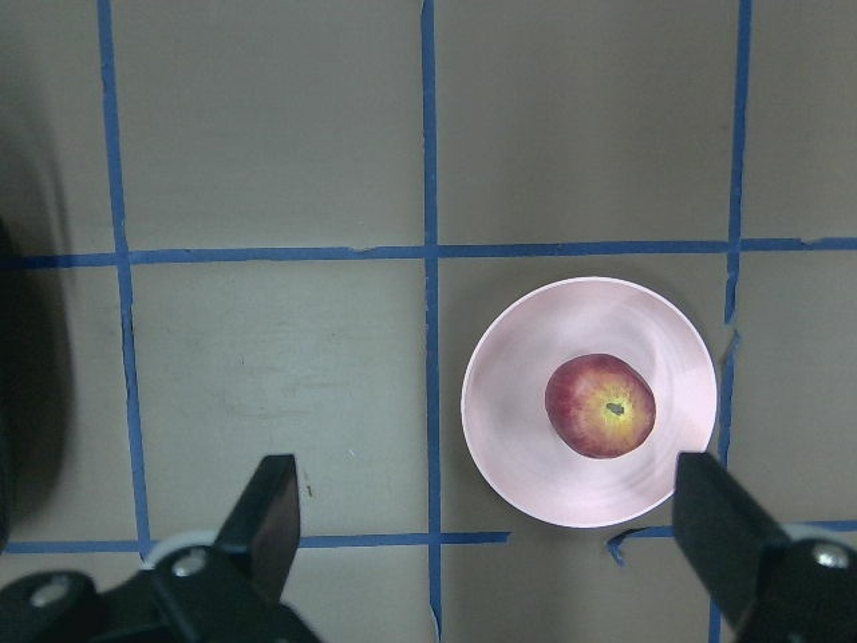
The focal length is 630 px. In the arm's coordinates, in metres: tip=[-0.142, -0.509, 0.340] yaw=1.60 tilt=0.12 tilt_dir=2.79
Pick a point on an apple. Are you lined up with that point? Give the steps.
Apple: pixel (600, 405)
Spot straight below the gripper: (445, 327)
Gap right in the picture ≈ 0.105 m
Gap up in the picture ≈ -0.048 m
Picture right, in the arm's axes = (cos(yaw), sin(yaw)) = (cos(1.60), sin(1.60)) = (-0.029, 1.000)
Picture up, in the arm's axes = (-sin(yaw), cos(yaw)) = (-1.000, -0.029)
Move = gap right × picture right + gap up × picture up = 0.105 × (-0.029, 1.000) + (-0.048) × (-1.000, -0.029) = (0.045, 0.106) m
New position = tip + move = (-0.142, -0.509) + (0.045, 0.106) = (-0.097, -0.403) m
Distance to move = √(0.045² + 0.106²) = 0.115 m
Lined up (within 0.02 m)? 0.115 ≥ 0.02, so no
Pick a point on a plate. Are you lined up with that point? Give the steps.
Plate: pixel (509, 429)
Spot straight below the gripper: (445, 327)
Gap right in the picture ≈ 0.051 m
Gap up in the picture ≈ -0.084 m
Picture right, in the arm's axes = (cos(yaw), sin(yaw)) = (cos(1.60), sin(1.60)) = (-0.029, 1.000)
Picture up, in the arm's axes = (-sin(yaw), cos(yaw)) = (-1.000, -0.029)
Move = gap right × picture right + gap up × picture up = 0.051 × (-0.029, 1.000) + (-0.084) × (-1.000, -0.029) = (0.083, 0.053) m
New position = tip + move = (-0.142, -0.509) + (0.083, 0.053) = (-0.059, -0.456) m
Distance to move = √(0.083² + 0.053²) = 0.098 m
Lined up (within 0.02 m)? 0.098 ≥ 0.02, so no
